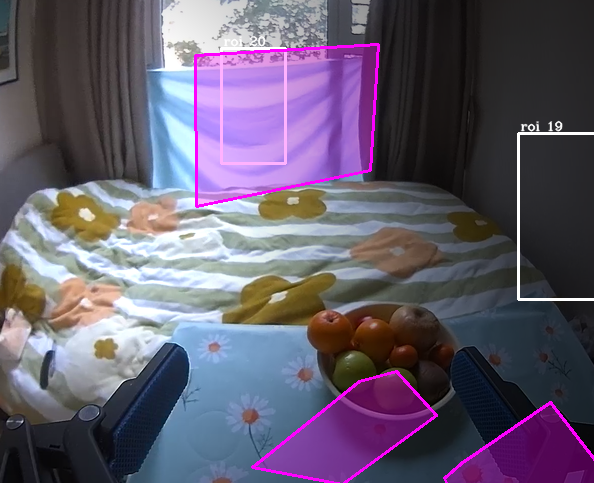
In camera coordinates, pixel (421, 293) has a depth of 0.786 m.
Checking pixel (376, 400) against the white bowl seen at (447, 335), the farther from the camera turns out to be the white bowl seen at (447, 335).
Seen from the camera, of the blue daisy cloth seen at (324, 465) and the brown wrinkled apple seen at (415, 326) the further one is the brown wrinkled apple.
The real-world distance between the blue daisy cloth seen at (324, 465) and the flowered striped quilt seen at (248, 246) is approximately 0.782 m.
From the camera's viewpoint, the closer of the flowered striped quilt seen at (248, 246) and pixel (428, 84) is the flowered striped quilt seen at (248, 246).
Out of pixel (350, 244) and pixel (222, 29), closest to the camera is pixel (350, 244).
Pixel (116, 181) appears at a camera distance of 1.363 m.
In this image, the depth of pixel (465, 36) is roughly 1.105 m.
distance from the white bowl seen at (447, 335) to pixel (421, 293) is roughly 0.406 m
